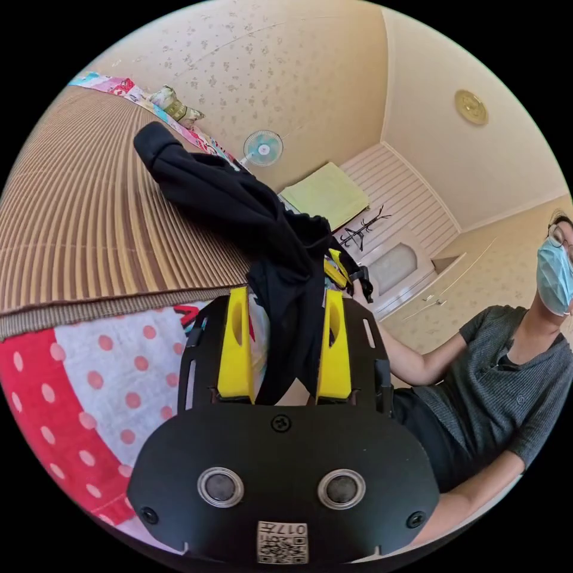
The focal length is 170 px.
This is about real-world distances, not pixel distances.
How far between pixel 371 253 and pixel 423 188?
5.921 ft

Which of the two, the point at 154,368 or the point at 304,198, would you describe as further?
the point at 304,198

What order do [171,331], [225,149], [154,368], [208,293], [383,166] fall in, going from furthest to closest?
[383,166], [225,149], [208,293], [171,331], [154,368]

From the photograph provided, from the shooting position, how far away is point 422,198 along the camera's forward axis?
7.406ft

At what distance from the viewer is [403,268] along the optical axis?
8.392ft

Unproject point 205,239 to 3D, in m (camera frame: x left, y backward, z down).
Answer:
(0.122, -0.226, -0.078)

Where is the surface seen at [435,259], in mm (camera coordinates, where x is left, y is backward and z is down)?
(-2577, -2252, -575)

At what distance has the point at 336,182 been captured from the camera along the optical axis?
7.807 ft

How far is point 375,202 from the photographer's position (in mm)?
2527

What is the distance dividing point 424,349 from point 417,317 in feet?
1.729

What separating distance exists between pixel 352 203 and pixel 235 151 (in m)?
1.874

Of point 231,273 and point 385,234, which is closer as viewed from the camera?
point 231,273

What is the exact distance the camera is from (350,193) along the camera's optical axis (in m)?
2.359

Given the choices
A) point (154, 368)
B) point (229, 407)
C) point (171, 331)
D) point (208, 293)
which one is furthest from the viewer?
point (208, 293)

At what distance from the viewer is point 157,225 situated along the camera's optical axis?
0.152 meters

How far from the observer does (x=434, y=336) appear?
2.986ft

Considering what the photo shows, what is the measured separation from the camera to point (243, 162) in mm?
1449

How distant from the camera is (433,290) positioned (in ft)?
4.832

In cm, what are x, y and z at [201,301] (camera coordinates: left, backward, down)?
(8.9, -15.9, 0.9)

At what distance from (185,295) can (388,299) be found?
3186 millimetres

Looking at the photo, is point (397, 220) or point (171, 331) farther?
point (397, 220)

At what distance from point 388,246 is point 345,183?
1.295 metres

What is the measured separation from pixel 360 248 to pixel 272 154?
1988mm
